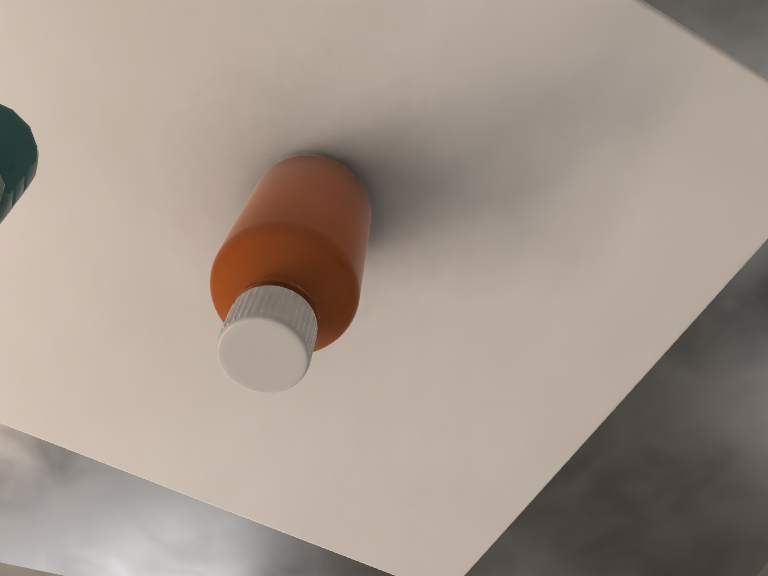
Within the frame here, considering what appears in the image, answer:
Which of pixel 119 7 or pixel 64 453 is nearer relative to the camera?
pixel 119 7

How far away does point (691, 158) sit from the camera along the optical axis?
0.238 metres

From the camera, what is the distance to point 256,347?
16.9 centimetres

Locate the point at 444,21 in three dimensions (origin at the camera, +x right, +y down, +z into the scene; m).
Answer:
(0.019, -0.086, 0.219)

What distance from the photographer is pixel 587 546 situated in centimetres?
53.5

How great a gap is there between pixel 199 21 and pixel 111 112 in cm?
4.6

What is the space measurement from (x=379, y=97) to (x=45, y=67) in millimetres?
114

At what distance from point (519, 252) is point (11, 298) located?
205mm

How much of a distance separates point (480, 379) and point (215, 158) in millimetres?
139

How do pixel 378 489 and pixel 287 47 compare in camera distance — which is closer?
pixel 287 47

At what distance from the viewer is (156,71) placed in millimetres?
231

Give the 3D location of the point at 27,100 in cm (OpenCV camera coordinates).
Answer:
(-12.4, -6.5, 23.8)

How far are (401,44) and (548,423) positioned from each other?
0.171 metres

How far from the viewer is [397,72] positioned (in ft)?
0.747

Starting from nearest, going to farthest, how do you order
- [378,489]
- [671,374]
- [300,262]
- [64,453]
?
[300,262]
[378,489]
[671,374]
[64,453]

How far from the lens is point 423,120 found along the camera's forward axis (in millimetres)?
235

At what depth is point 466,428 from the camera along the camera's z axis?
0.301 metres

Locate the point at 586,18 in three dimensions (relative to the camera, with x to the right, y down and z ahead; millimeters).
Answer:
(64, -86, 217)

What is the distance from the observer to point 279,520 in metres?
0.335

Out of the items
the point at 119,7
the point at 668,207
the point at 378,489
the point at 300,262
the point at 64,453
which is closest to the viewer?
the point at 300,262

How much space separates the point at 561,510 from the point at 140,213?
0.397m

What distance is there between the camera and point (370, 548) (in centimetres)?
34.2
